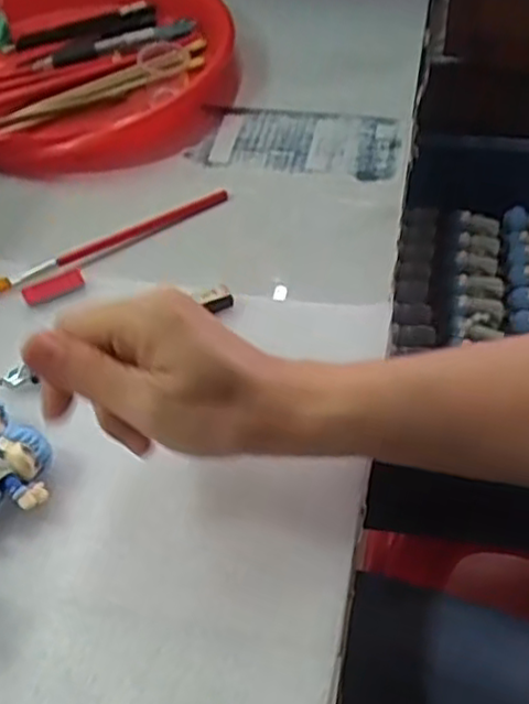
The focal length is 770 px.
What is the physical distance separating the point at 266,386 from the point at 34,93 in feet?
1.41

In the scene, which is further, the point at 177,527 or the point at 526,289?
the point at 526,289

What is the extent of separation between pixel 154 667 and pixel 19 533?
3.72 inches

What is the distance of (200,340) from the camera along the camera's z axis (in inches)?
11.65

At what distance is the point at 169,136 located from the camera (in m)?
0.59

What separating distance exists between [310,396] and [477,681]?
302mm

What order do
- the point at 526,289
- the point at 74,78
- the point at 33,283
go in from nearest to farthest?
the point at 33,283 → the point at 74,78 → the point at 526,289

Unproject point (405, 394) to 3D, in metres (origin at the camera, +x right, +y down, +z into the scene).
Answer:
(0.058, 0.018, 0.319)

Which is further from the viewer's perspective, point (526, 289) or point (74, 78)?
point (526, 289)

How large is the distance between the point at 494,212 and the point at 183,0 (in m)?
0.39

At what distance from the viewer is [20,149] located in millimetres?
549

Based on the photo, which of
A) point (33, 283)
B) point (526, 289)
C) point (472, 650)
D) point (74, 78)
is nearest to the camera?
point (33, 283)

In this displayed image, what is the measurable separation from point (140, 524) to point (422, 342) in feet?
1.43

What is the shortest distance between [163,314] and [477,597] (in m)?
0.69

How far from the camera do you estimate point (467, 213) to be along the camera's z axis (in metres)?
0.85

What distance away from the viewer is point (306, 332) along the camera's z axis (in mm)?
459

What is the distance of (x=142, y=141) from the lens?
0.58m

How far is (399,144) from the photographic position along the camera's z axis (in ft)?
1.84

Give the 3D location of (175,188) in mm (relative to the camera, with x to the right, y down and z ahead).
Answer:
(-64, -116, 553)

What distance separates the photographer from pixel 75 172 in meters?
0.56

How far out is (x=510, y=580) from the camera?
0.83m

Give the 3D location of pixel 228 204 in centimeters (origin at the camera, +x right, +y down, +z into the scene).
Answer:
(-2.4, -9.8, 51.9)

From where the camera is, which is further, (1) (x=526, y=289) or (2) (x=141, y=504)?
(1) (x=526, y=289)
